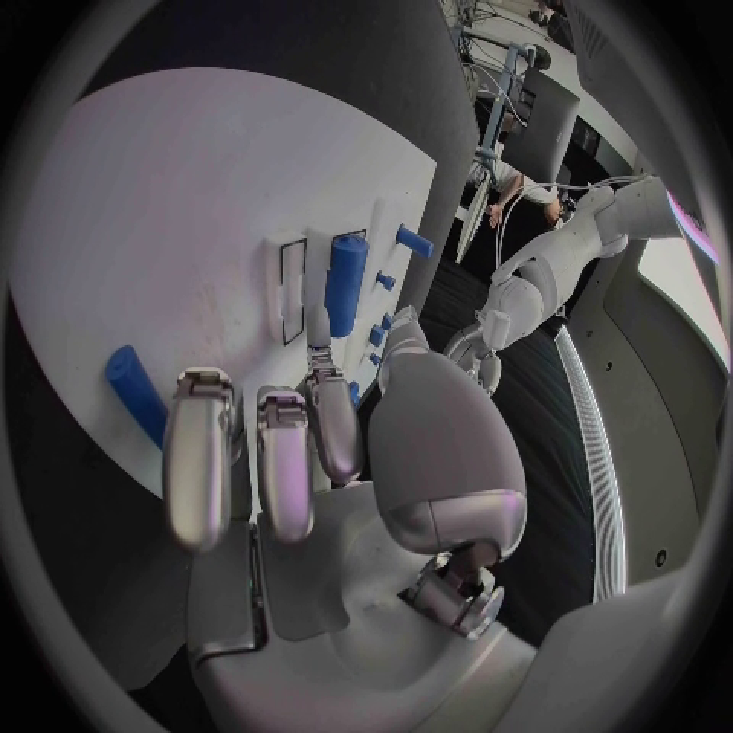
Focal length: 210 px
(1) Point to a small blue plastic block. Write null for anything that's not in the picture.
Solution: (345, 284)
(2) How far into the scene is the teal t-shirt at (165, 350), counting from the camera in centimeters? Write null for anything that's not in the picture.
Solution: null
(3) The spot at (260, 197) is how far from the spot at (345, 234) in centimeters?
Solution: 5.5
